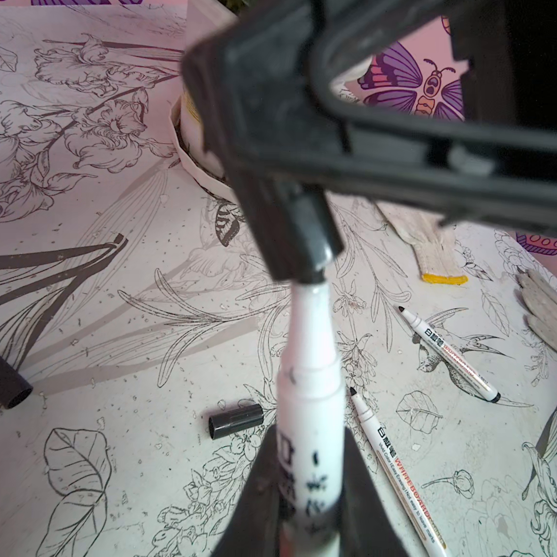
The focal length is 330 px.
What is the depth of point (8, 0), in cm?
34.1
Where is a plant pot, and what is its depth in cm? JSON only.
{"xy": [208, 14], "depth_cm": 21.7}
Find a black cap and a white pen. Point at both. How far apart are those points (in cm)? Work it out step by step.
Black cap: pixel (240, 418), depth ≈ 21.5 cm
White pen: pixel (486, 390), depth ≈ 32.1 cm
Gap across the image ≈ 22.1 cm
Depth gap = 32.1 - 21.5 = 10.6 cm
Total distance = √(gap across the image² + depth gap²) = √(22.1² + 10.6²) = 24.5 cm
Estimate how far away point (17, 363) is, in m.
0.19
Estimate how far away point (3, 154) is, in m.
0.25
